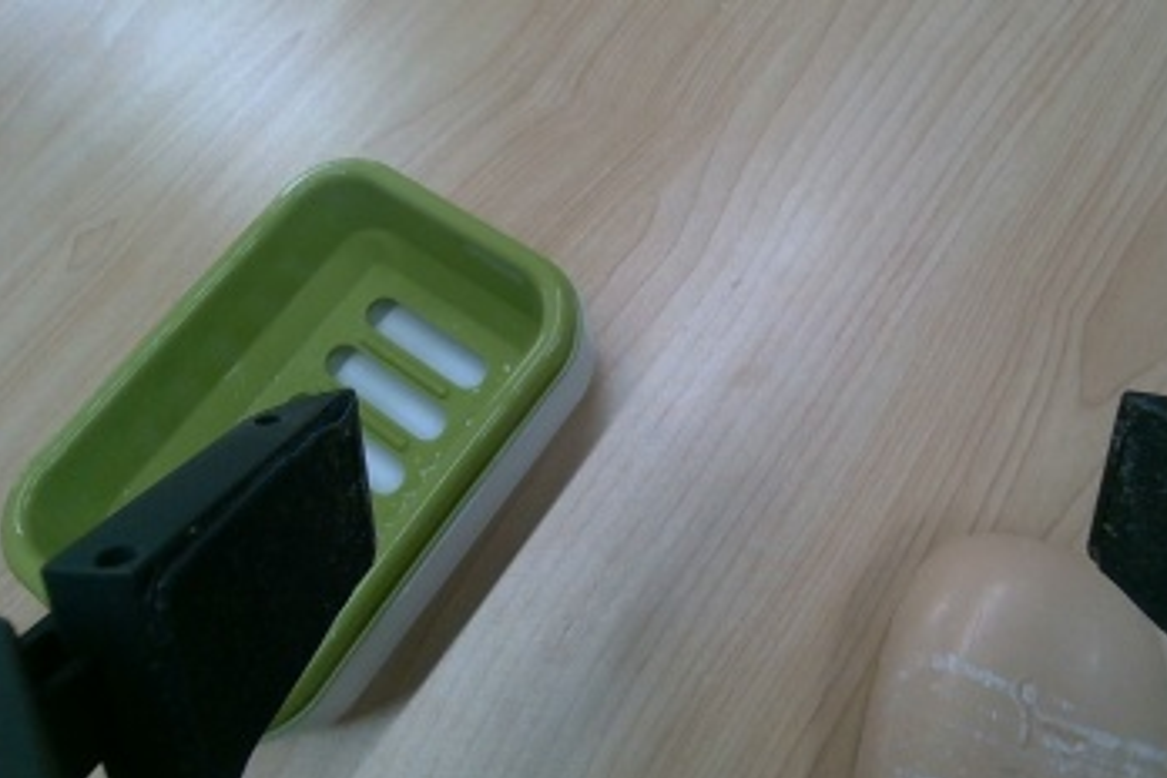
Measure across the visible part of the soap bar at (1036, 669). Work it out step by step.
Physical span: about 5.7 cm
Opposite edges: (880, 669), (1165, 669)
Span in pixels = 1165 - 880 = 285 px
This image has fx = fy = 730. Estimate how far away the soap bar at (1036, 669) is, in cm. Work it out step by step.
Depth = focal length * physical span / span in pixels = 730 * 5.7 / 285 = 14.6 cm
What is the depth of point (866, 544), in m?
0.18
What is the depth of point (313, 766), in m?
0.18
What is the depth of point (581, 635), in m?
0.18
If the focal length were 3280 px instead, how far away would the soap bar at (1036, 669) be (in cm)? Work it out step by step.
Depth = focal length * physical span / span in pixels = 3280 * 5.7 / 285 = 65.6 cm
